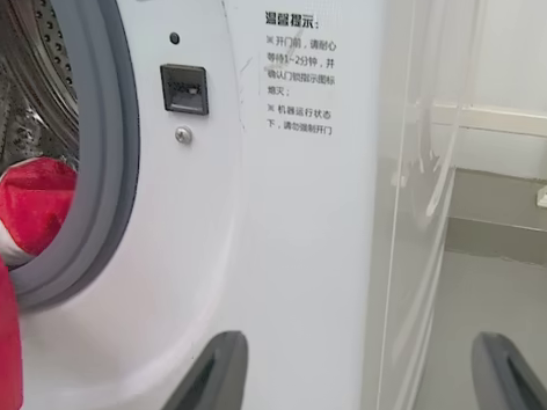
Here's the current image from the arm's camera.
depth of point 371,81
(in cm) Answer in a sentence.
From where the picture was taken, point 371,81 is about 23.0 cm away.
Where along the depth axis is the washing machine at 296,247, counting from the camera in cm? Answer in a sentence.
The range from the camera to the washing machine at 296,247 is 27.2 cm.
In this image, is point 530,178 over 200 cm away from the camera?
no
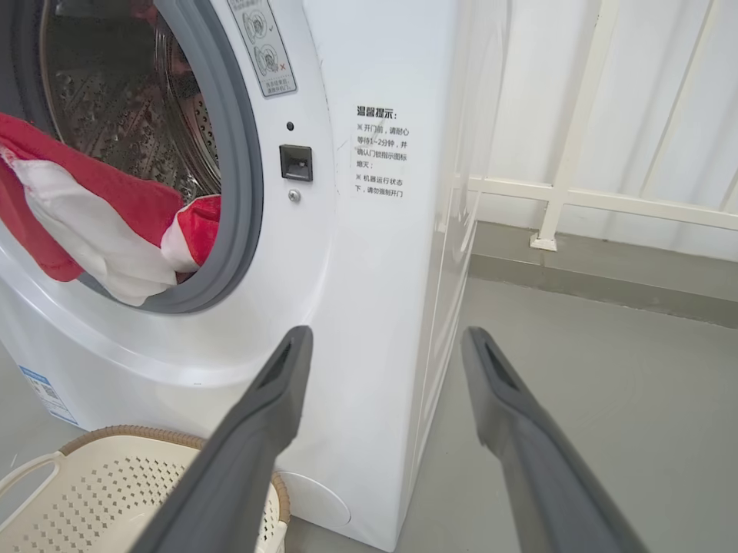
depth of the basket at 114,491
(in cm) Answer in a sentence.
From where the picture was taken, the basket at 114,491 is about 46.3 cm away.
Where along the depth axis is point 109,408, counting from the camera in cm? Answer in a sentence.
The range from the camera to point 109,408 is 49.2 cm.
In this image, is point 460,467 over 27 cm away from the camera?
yes
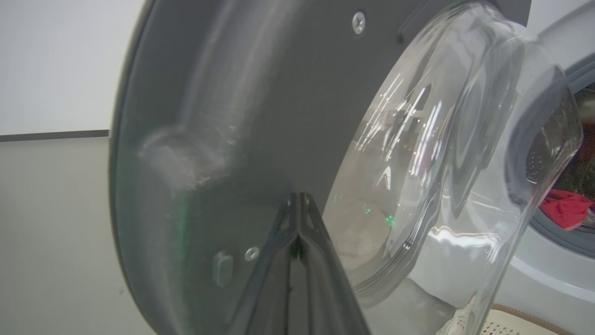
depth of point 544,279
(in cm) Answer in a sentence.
From where the picture was taken, point 544,279 is about 39.6 cm away.
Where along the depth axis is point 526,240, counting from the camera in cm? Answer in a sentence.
The range from the camera to point 526,240 is 40.3 cm.
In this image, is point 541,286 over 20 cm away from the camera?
yes
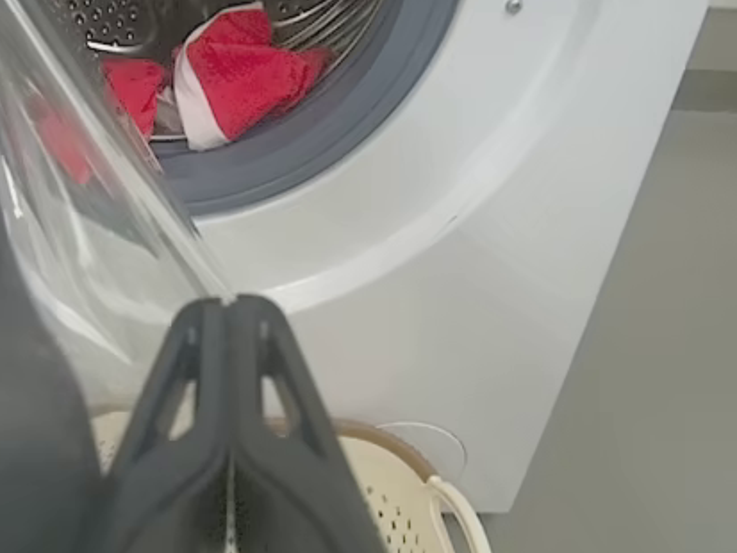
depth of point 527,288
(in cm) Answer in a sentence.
From where the picture was taken, point 527,288 is about 58.1 cm away.
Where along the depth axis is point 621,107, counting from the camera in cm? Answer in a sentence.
The range from the camera to point 621,107 is 50.4 cm.
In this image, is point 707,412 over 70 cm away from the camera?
yes
